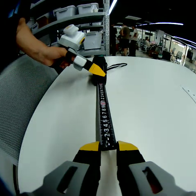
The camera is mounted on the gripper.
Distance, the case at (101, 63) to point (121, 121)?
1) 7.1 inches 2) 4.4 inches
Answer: 1
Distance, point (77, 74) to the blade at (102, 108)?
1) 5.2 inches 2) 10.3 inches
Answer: 2
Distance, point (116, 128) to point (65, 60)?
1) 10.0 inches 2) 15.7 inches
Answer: 1
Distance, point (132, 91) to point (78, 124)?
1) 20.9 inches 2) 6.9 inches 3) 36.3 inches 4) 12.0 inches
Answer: 2
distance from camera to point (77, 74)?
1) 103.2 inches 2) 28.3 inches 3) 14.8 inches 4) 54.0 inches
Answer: 3
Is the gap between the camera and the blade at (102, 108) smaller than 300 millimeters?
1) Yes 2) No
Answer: 1
